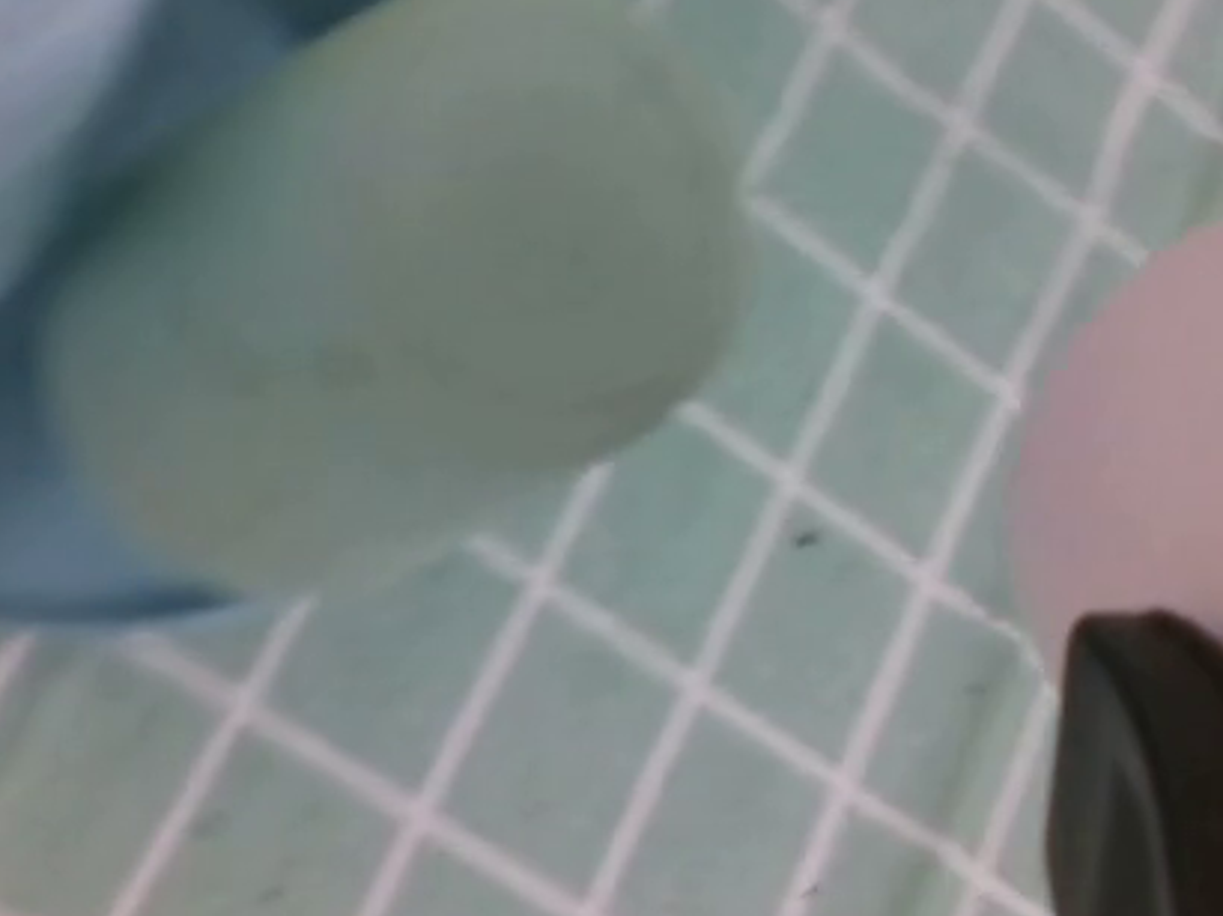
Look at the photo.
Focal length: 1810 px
The real width of the green cup is roughly 5.6 cm.
